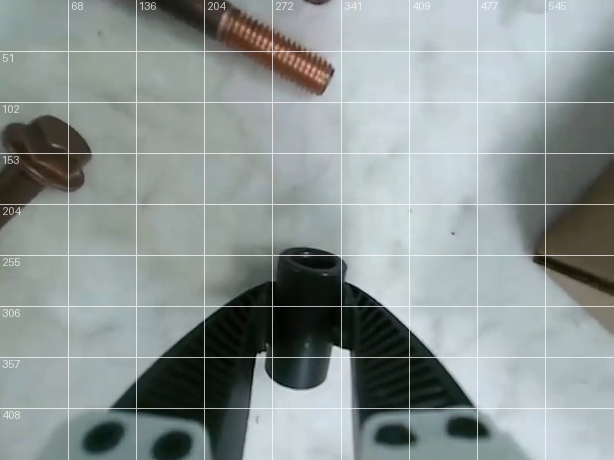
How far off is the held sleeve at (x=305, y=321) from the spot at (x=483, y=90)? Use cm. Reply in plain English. Estimated: 8 centimeters.
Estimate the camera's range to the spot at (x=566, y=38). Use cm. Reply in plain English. About 12 centimeters.
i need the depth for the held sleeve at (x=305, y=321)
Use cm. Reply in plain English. 11 centimeters from the camera.
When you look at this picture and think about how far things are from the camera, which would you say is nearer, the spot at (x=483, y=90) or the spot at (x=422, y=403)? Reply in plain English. It's the spot at (x=422, y=403).
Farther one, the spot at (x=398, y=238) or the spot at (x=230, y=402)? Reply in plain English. Farther: the spot at (x=398, y=238)
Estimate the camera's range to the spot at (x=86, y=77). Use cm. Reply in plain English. About 11 centimeters.
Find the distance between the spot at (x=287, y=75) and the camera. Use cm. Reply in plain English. That's 10 centimeters.
